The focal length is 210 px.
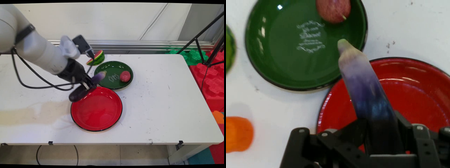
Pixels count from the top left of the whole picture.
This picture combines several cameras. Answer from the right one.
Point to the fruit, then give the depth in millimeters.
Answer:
[332, 9], 364 millimeters

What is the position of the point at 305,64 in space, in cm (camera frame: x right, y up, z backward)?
(-6.0, 3.5, -39.4)

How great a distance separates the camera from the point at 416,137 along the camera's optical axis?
0.117m

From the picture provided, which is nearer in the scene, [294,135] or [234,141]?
[294,135]

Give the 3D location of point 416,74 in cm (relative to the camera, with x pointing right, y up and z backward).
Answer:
(12.7, 1.5, -34.5)

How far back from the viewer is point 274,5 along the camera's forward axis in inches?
16.71

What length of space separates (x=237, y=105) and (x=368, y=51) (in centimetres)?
26.5

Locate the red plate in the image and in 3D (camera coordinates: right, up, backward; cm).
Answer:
(421,95), at (13.8, -1.9, -35.2)

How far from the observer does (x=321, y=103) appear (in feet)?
1.241

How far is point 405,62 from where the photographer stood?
13.26 inches

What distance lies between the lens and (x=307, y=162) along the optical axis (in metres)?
0.103

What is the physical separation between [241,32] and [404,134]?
402mm

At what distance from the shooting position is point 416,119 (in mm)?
348

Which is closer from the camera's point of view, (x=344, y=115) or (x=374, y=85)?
(x=374, y=85)

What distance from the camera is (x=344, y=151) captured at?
10.6 cm

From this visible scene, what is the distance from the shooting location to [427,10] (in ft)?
1.294

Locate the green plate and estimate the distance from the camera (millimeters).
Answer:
[296, 63], 398 millimeters

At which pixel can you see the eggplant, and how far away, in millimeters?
[366, 95], 172 millimeters

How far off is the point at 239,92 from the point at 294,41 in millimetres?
143

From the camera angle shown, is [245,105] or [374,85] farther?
[245,105]

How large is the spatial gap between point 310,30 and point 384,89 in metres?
0.181
